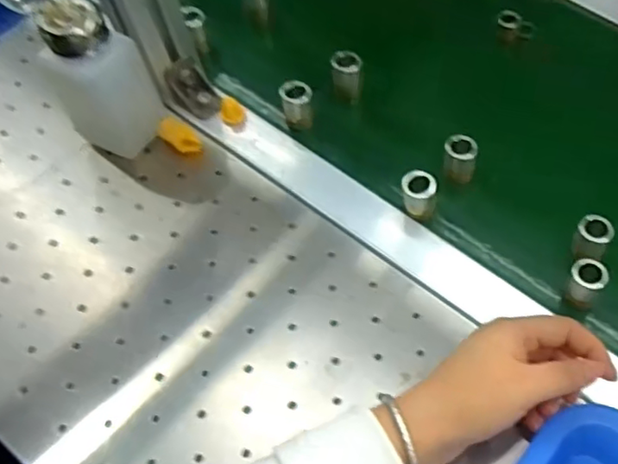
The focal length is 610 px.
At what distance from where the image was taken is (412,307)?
412 mm

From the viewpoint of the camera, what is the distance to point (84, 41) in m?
0.465

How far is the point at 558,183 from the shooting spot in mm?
482

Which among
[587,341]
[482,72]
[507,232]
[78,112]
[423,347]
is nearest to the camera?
[587,341]

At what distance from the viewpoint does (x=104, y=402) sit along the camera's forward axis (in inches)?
16.02

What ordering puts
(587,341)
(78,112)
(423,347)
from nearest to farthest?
1. (587,341)
2. (423,347)
3. (78,112)

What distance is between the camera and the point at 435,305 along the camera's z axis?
0.409m

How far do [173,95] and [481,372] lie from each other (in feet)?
1.143

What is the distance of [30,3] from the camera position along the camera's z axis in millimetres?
454

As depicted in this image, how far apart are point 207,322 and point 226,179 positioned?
12.2 centimetres

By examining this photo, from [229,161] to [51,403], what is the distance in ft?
0.695

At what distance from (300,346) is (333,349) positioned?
0.072 ft

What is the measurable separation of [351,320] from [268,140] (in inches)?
7.02

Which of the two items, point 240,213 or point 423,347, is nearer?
point 423,347

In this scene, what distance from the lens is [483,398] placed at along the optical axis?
0.297 meters

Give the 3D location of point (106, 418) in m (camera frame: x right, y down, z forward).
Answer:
(-0.123, 0.118, 0.404)

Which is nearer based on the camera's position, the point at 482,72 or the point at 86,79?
the point at 86,79

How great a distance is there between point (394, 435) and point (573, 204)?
27.1 centimetres

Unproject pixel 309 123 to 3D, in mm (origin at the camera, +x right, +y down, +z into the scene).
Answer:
(5, -85, 525)

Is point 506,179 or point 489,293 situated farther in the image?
point 506,179

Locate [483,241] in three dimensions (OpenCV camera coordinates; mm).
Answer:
(131, 7, 445)

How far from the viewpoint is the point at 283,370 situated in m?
0.403

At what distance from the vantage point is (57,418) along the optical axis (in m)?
0.406
